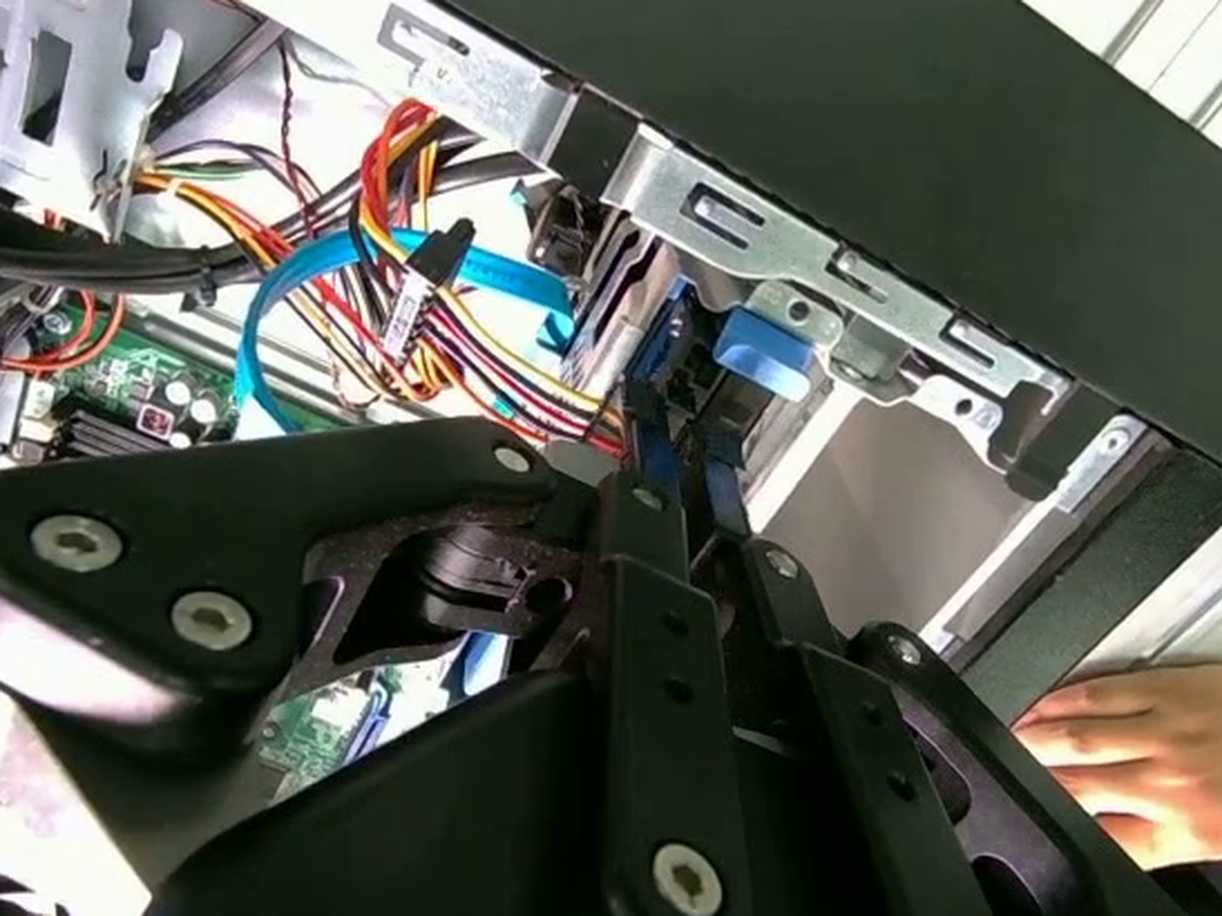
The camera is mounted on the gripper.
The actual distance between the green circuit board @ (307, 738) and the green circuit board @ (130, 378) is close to 17.7 centimetres.
